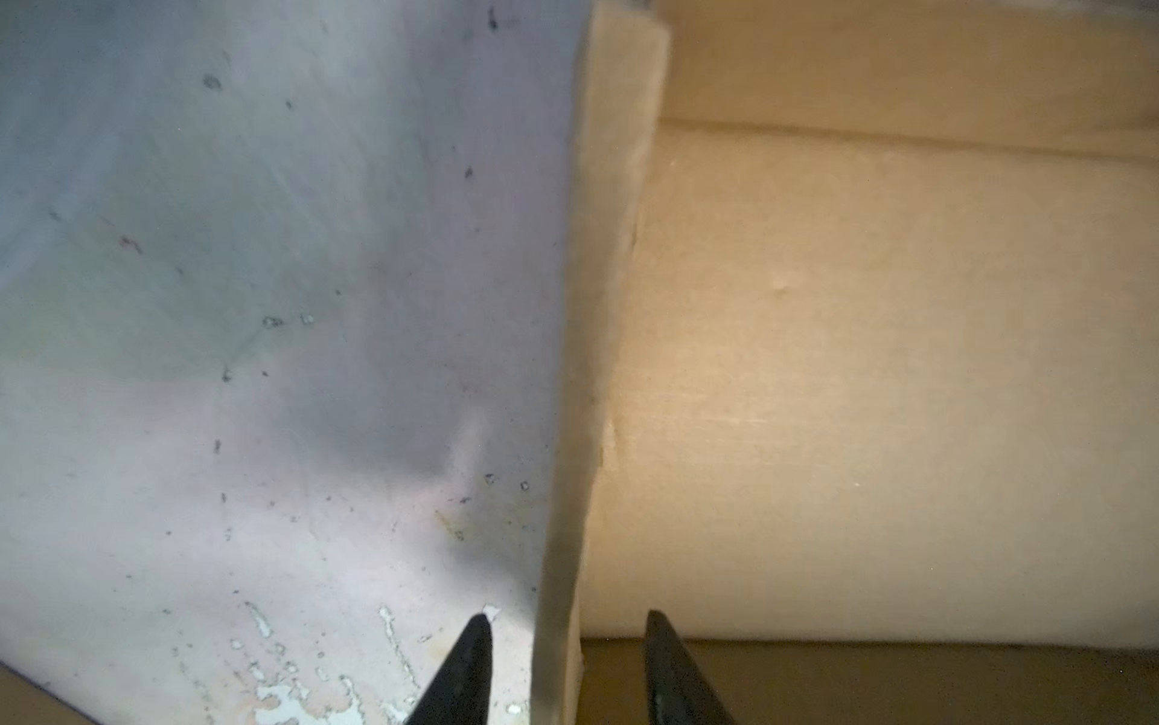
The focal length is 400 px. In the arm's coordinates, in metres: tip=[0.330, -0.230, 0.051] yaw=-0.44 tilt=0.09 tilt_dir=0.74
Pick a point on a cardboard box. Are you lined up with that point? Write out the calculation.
Cardboard box: pixel (859, 414)
Where the gripper would land: (555, 516)
Offset right in the image ≈ 0.090 m
Offset up in the image ≈ 0.034 m
Image right, in the arm's axes = (cos(yaw), sin(yaw)) = (cos(-0.44), sin(-0.44)) = (0.905, -0.426)
Image up, in the arm's axes = (-sin(yaw), cos(yaw)) = (0.426, 0.905)
Move = offset right * image right + offset up * image up = 0.090 * (0.905, -0.426) + 0.034 * (0.426, 0.905) = (0.096, -0.008) m
Goal = tip + move = (0.330, -0.230) + (0.096, -0.008) = (0.426, -0.238) m
Distance to move = sqrt(0.096^2 + (-0.008)^2) = 0.096 m
Lined up (within 0.02 m)? 0.096 >= 0.02, so no
